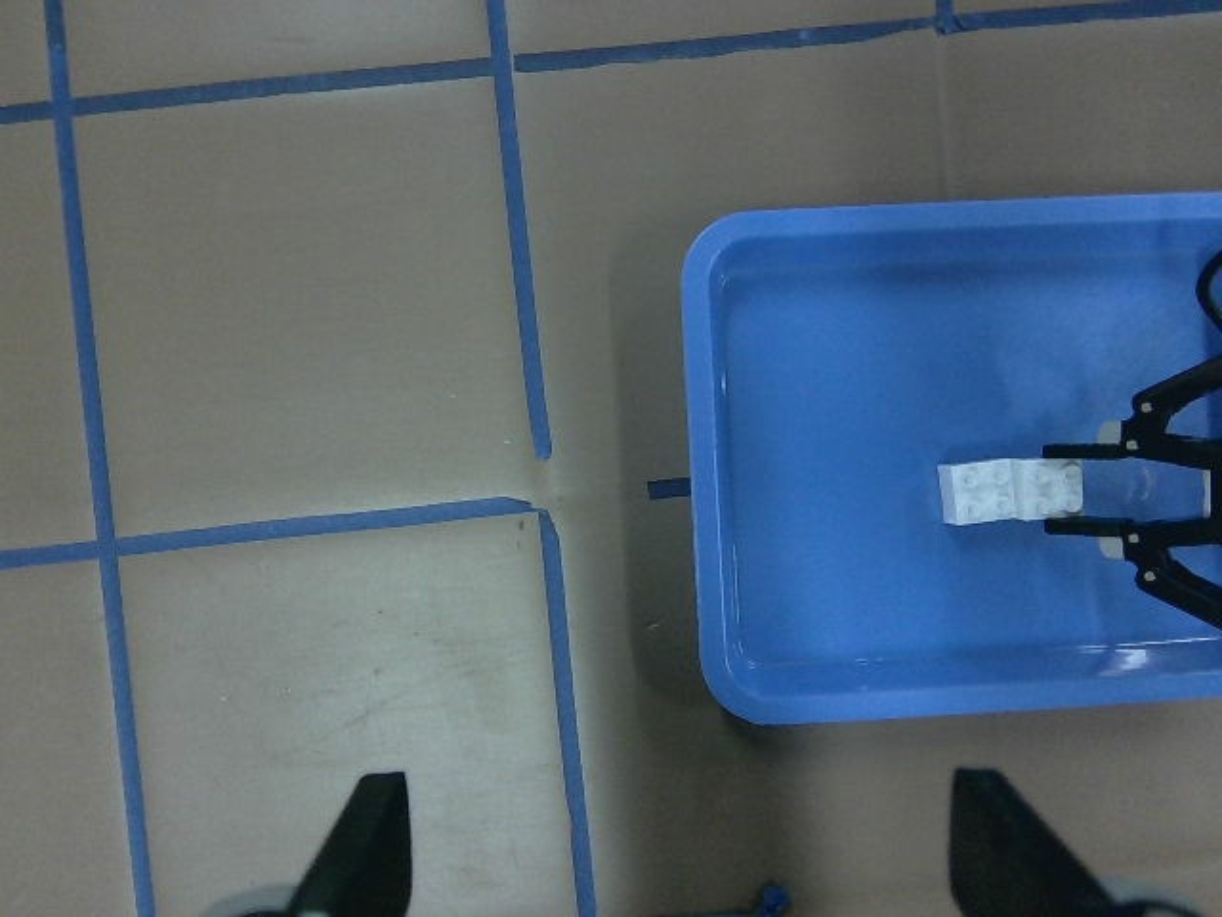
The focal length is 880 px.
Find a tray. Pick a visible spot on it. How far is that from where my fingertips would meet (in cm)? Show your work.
Where the fingertips would meet: at (684, 779), depth ≈ 16.0 cm
Tray: at (867, 344), depth ≈ 48.8 cm
Forward = object depth - fingertip depth = 48.8 - 16.0 = 32.8 cm
Right of the fingertips ≈ 12.6 cm
Down from the fingertips ≈ -12.1 cm
Straight-line distance = √(forward² + right² + down²) = √(32.8² + 12.6² + (-12.1)²) = 37.2 cm
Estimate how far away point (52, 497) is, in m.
0.484
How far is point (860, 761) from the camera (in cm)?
49.2
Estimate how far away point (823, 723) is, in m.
0.463
